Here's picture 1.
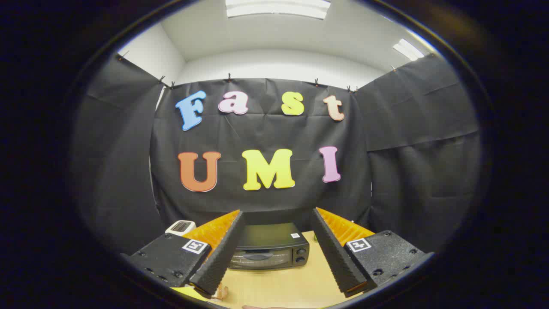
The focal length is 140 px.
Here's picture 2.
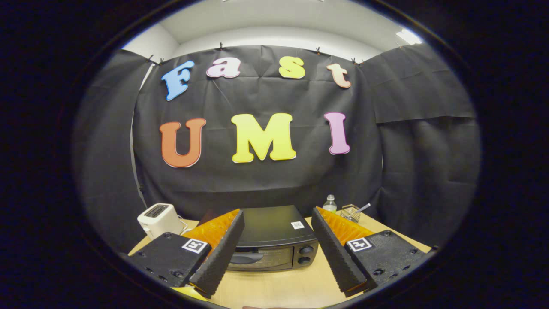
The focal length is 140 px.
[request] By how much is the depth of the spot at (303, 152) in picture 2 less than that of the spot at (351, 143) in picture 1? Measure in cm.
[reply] 34.2
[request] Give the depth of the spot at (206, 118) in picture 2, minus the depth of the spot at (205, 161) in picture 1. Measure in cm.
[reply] -16.4
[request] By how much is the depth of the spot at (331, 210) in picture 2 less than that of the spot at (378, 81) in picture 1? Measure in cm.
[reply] 42.9
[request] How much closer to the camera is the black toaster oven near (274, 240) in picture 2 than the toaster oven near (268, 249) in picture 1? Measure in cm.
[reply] 11.7
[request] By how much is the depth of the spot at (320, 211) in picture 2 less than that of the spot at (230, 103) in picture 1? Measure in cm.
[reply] 83.9
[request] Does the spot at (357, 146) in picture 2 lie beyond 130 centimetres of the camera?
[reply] No
